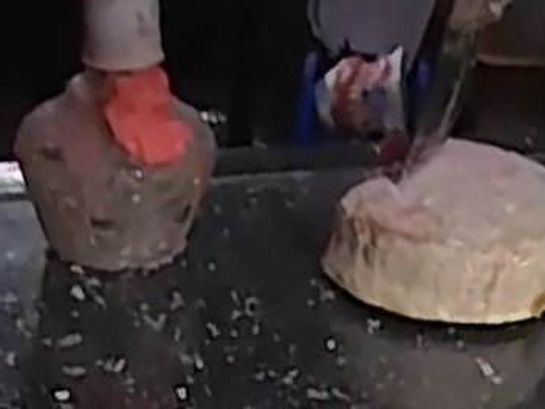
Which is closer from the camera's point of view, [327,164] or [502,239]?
[502,239]

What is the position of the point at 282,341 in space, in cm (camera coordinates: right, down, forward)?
(0.4, 4.9, 43.6)

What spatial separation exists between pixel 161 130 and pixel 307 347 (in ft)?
0.311

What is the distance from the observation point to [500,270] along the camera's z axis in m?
0.437

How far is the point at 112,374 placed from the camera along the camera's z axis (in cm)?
41.3

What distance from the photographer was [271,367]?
1.374 ft

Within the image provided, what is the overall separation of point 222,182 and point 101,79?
11.7 cm

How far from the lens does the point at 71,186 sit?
17.95 inches

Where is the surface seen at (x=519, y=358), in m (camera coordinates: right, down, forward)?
(0.093, 0.058, 0.458)

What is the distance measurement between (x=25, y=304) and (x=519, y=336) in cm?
18.5

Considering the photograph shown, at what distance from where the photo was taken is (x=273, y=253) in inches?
19.14

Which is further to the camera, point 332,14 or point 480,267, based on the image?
point 332,14

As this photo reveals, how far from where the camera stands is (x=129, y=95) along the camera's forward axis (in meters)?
0.440

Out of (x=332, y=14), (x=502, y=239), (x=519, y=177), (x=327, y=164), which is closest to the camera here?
(x=502, y=239)

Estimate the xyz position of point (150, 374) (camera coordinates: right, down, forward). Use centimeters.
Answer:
(-4.2, 5.8, 41.4)

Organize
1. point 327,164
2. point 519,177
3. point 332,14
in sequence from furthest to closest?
point 332,14, point 327,164, point 519,177

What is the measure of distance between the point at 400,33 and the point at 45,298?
1.871 feet

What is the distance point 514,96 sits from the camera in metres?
0.982

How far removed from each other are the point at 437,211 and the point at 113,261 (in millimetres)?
126

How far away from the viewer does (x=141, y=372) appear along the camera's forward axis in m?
0.416

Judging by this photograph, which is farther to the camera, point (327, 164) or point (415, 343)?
point (327, 164)

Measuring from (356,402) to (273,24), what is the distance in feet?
1.866

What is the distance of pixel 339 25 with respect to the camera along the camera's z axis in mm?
936
